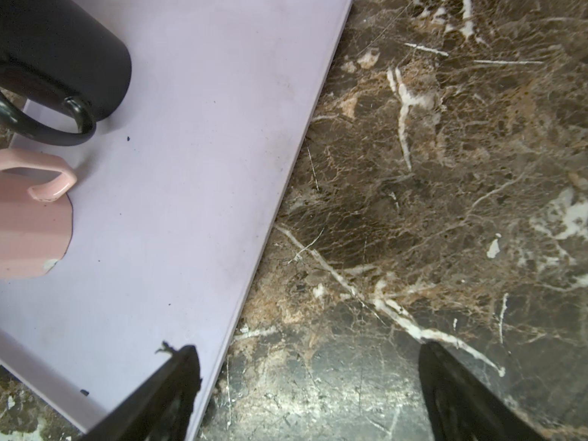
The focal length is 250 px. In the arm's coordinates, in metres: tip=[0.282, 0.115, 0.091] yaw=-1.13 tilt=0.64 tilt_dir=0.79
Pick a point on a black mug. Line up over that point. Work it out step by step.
Black mug: at (28, 43)
Where the gripper would land: (338, 307)
Error right in the image: about -0.199 m
Error up in the image: about 0.168 m
Image right, in the arm's axes = (cos(yaw), sin(yaw)) = (cos(-1.13), sin(-1.13)) = (0.427, -0.904)
Image up, in the arm's axes = (-sin(yaw), cos(yaw)) = (0.904, 0.427)
Move = error right * image right + error up * image up = -0.199 * (0.427, -0.904) + 0.168 * (0.904, 0.427) = (0.067, 0.252) m
Target = tip + move = (0.282, 0.115) + (0.067, 0.252) = (0.349, 0.367) m
Length of the move = sqrt(0.067^2 + 0.252^2) = 0.261 m
Lined up to begin with (within 0.02 m)? 0.261 >= 0.02, so no
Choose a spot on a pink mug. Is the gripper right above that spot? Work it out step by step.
Pink mug: at (10, 216)
Where the gripper would land: (338, 307)
Error right in the image: about -0.241 m
Error up in the image: about 0.061 m
Image right, in the arm's axes = (cos(yaw), sin(yaw)) = (cos(-1.13), sin(-1.13)) = (0.427, -0.904)
Image up, in the arm's axes = (-sin(yaw), cos(yaw)) = (0.904, 0.427)
Move = error right * image right + error up * image up = -0.241 * (0.427, -0.904) + 0.061 * (0.904, 0.427) = (-0.048, 0.244) m
Target = tip + move = (0.282, 0.115) + (-0.048, 0.244) = (0.234, 0.359) m
Length of the move = sqrt((-0.048)^2 + 0.244^2) = 0.249 m
Lined up (within 0.02 m)? 0.249 >= 0.02, so no
